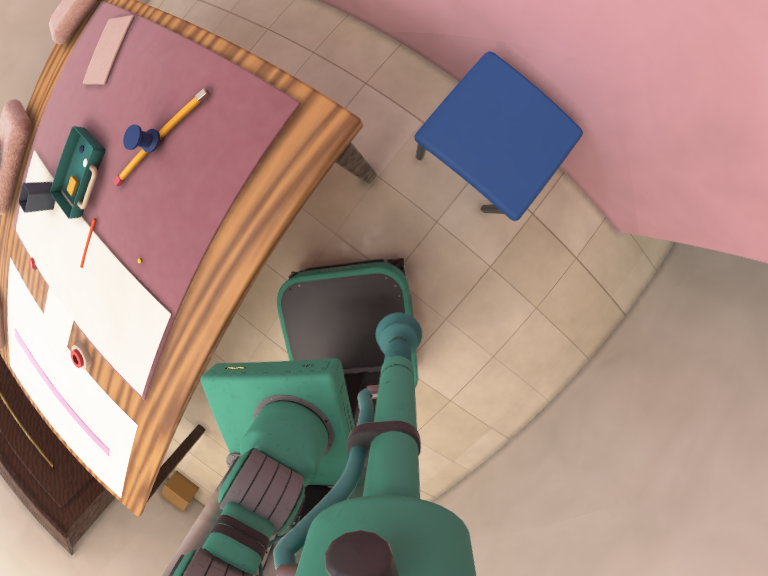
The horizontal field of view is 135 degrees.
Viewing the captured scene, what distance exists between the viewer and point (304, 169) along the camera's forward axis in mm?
586

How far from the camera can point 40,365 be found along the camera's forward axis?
2.666 ft

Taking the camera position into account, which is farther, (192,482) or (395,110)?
(192,482)

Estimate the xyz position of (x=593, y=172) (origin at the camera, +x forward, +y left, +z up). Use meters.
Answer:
(1.011, -0.797, 0.440)

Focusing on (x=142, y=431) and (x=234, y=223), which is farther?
(x=142, y=431)

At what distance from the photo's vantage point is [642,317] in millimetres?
1218

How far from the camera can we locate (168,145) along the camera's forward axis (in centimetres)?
57.8

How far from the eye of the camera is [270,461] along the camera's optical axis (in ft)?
1.445

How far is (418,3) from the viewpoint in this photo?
2.513 feet

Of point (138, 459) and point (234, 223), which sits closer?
point (234, 223)

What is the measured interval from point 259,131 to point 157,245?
0.362 metres

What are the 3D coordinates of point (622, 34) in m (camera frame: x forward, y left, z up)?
(0.385, -0.478, 0.508)

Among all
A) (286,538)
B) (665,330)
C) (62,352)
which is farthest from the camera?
(665,330)

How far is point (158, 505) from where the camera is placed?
162.4 cm

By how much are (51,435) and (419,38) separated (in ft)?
9.273

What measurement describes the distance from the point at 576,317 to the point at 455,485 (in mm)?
1159

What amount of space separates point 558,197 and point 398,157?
71.4cm

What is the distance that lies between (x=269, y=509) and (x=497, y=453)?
5.004 feet

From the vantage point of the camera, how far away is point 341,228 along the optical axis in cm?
134.6

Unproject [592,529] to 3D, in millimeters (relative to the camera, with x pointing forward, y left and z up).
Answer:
(764, -741, -858)

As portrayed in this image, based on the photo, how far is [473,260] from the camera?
1.339 metres

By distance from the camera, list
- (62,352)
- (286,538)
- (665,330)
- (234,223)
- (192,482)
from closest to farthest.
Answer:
(286,538), (234,223), (62,352), (665,330), (192,482)

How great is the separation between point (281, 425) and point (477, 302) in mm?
1061
